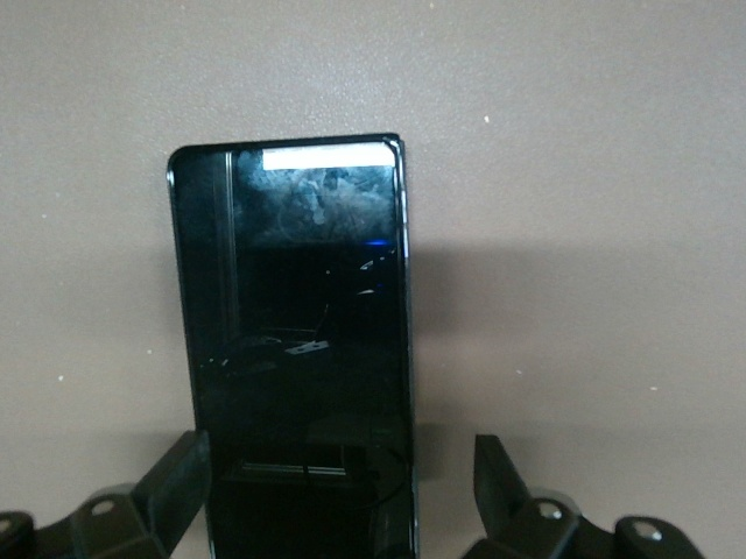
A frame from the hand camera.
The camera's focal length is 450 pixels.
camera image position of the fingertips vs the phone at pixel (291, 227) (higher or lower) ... Lower
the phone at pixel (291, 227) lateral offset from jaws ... Left 14 millimeters
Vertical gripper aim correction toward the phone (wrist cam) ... Up
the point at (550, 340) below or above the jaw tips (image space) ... Above
